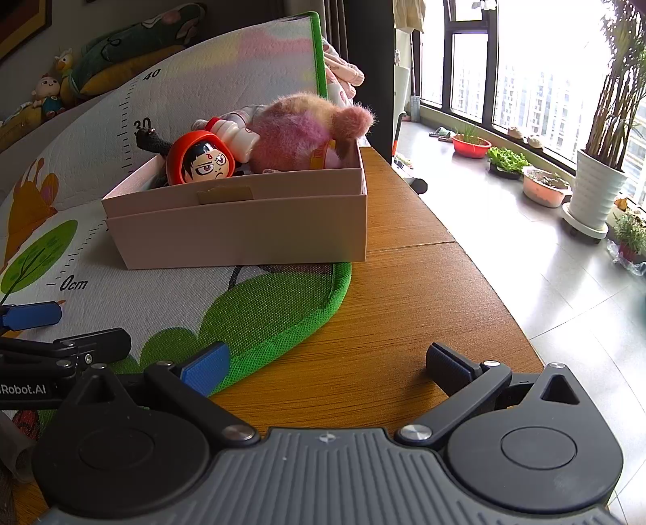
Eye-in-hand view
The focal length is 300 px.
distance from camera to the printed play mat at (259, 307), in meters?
About 0.183 m.

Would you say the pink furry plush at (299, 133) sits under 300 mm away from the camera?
Yes.

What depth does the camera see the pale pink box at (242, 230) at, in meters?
About 0.195 m from the camera.

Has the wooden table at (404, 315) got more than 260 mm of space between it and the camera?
No.

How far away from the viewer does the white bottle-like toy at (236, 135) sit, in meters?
Depth: 0.205 m.

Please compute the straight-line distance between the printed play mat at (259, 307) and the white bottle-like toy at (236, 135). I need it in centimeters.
They're about 13.0 cm apart.

